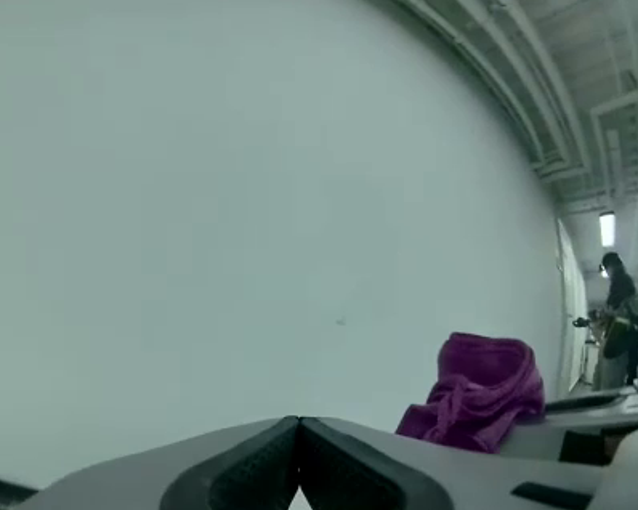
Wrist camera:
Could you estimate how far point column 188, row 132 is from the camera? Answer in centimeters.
41.9
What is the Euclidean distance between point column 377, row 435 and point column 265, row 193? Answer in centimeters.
45.6
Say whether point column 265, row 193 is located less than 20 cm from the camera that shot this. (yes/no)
no
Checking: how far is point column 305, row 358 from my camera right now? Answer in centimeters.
43.5
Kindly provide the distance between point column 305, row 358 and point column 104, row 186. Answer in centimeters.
48.0
